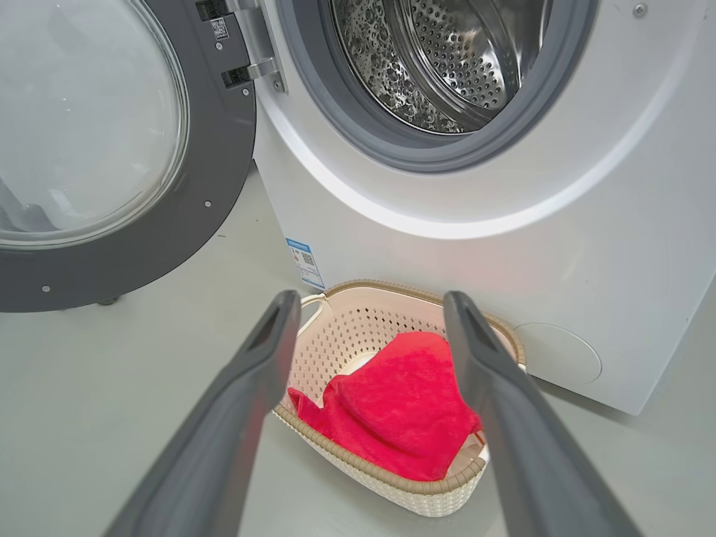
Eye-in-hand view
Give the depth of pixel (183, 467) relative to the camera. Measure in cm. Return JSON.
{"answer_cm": 6.2}
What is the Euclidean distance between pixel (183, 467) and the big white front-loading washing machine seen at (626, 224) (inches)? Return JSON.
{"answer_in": 14.7}
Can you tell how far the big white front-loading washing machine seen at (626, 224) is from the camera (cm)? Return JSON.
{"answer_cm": 31.6}
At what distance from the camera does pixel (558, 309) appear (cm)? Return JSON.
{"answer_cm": 40.7}
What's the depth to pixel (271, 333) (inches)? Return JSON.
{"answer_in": 3.8}
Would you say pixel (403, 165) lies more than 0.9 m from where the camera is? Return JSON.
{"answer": false}
